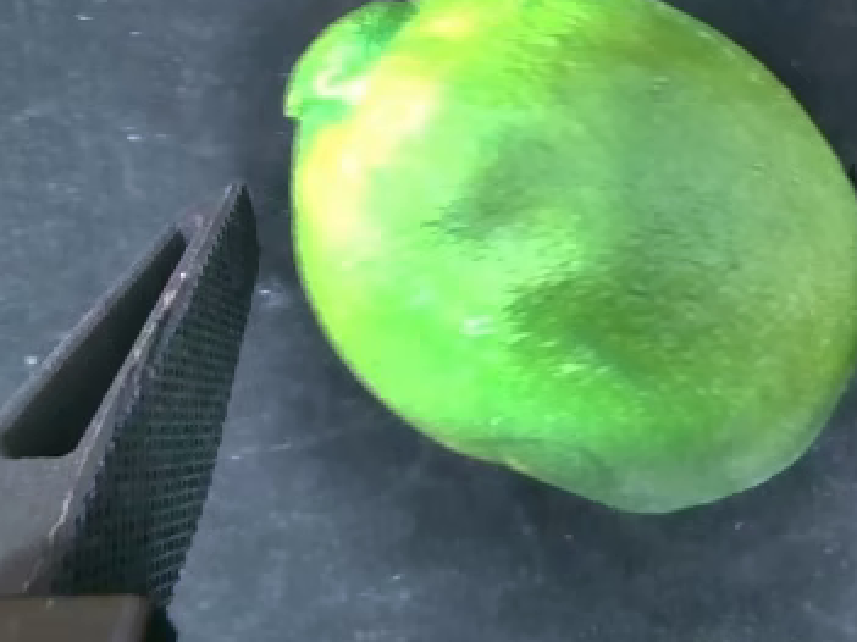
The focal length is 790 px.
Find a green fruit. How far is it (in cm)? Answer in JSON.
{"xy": [582, 230], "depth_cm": 7.5}
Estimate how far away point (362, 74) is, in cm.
8.2
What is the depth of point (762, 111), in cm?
8.2
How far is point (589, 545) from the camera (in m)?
0.168
